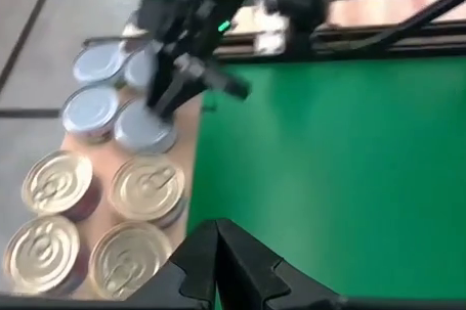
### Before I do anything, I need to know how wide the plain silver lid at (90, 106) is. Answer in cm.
8.1 centimeters

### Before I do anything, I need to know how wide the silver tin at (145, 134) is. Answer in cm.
5.5 centimeters

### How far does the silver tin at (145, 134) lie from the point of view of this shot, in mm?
419 millimeters

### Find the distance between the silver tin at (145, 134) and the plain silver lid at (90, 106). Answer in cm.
10.4 centimeters

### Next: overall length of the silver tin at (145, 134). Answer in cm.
8.2 centimeters

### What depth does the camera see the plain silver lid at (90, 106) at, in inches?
18.2 inches

